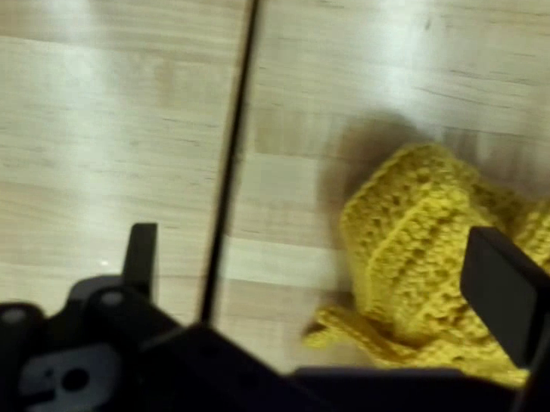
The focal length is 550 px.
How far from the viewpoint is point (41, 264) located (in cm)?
31.3

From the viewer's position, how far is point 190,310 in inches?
13.16

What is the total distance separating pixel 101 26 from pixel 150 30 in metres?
0.024

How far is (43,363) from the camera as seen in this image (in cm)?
10.5

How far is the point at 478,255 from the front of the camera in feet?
0.523

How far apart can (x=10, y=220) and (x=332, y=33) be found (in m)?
0.203

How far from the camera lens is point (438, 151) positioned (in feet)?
0.895

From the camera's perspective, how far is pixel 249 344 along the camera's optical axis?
0.346 m

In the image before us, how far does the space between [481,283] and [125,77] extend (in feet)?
0.652

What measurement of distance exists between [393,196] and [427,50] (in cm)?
8.0

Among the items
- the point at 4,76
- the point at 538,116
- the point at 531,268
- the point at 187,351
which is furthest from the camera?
the point at 538,116

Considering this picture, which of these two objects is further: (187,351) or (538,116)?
(538,116)

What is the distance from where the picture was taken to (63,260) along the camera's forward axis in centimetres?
31.4

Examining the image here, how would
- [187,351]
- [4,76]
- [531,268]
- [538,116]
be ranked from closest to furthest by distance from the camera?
[187,351] < [531,268] < [4,76] < [538,116]

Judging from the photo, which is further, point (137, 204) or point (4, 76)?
point (137, 204)

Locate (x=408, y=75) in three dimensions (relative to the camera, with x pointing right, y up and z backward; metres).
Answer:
(0.067, 0.067, -0.290)

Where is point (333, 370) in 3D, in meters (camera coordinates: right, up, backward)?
(0.010, -0.030, -0.103)

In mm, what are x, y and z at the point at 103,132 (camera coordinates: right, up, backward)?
(-92, 39, -288)

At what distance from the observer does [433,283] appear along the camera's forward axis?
26.1 cm

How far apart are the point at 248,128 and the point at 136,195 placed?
73 millimetres

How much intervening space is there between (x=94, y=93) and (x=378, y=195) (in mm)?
152

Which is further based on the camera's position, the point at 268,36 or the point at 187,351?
the point at 268,36

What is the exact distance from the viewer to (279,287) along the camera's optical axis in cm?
33.3
